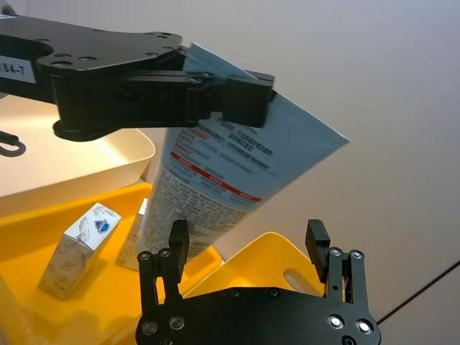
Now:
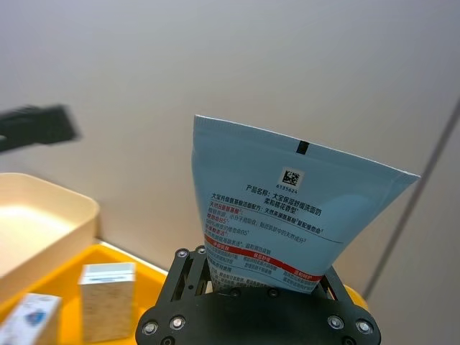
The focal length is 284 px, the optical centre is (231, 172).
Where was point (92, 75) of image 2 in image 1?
[202, 31]
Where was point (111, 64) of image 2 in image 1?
[225, 27]
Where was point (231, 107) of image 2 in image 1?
[325, 109]
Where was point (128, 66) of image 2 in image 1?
[241, 35]
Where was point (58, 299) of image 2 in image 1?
[119, 218]
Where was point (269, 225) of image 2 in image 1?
moved
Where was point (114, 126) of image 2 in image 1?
hidden
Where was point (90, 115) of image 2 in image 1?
hidden
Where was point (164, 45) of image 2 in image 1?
[286, 30]
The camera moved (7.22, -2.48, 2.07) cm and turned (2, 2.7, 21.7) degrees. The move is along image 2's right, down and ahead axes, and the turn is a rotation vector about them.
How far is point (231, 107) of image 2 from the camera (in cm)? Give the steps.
In image 1: (325, 109)
Lens distortion: small
With the camera's turn undone = (325, 109) rotated by (-2, -2.7, -21.7) degrees = (283, 93)
Shift in x = 283 - 231 = 52 px
Pixels from centre = 283 - 231 = 52 px
Depth = (focal length * move right - pixels from centre * move ahead) / shift = (284 * 7.22 - 52 * 2.07) / 52 = (2050.48 - 107.64) / 52 = 1942.84 / 52 = 37.4 cm
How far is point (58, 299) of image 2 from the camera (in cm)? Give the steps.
In image 1: (119, 218)
Lens distortion: small
With the camera's turn undone = (119, 218) rotated by (-2, -2.7, -21.7) degrees = (130, 271)
Shift in x = 130 - 58 = 72 px
Pixels from centre = 130 - 231 = -101 px
Depth = (focal length * move right - pixels from centre * move ahead) / shift = (284 * 7.22 - (-101) * 2.07) / 72 = (2050.48 - (-209.07)) / 72 = 2259.55 / 72 = 31.4 cm
